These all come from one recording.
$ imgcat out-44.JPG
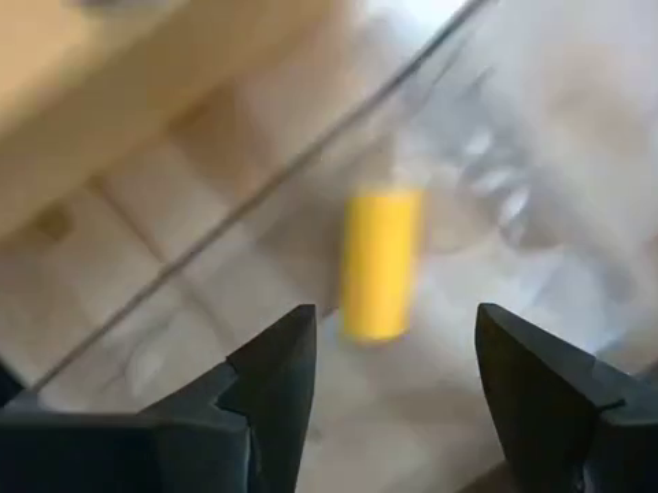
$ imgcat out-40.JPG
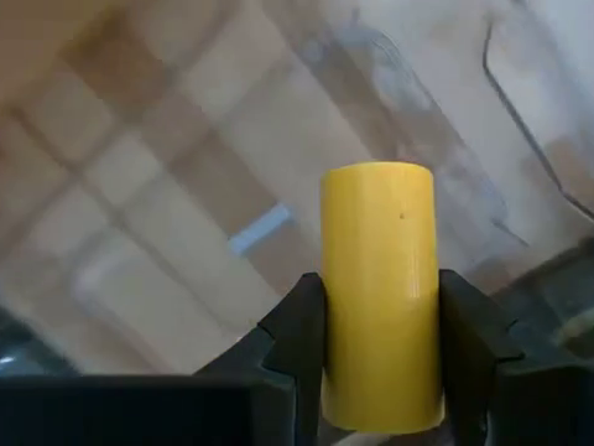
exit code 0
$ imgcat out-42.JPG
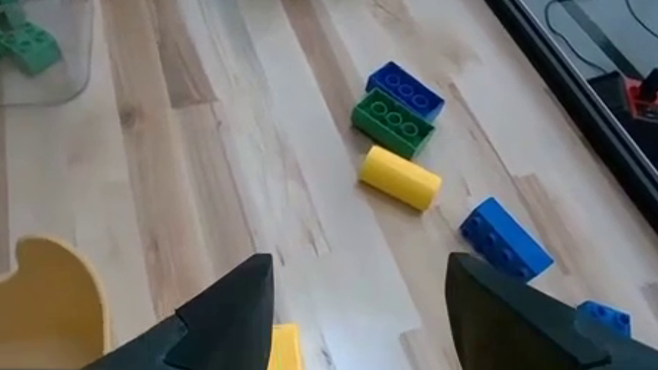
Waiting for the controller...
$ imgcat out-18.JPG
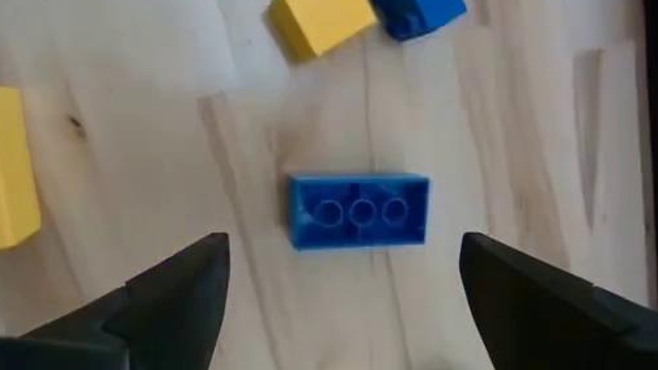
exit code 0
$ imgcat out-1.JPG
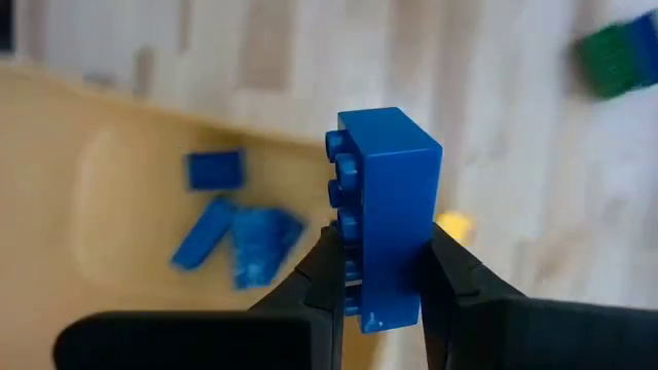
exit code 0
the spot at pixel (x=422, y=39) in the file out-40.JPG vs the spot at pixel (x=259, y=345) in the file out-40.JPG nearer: The spot at pixel (x=259, y=345) in the file out-40.JPG.
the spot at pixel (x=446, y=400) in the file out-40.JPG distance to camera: 8 centimeters.
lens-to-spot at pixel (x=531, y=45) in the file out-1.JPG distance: 32 centimeters.
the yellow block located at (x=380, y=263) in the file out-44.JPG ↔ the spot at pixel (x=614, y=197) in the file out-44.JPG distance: 12 centimeters.
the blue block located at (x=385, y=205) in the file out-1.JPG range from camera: 8 centimeters.
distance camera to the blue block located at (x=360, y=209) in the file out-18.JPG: 20 centimeters.
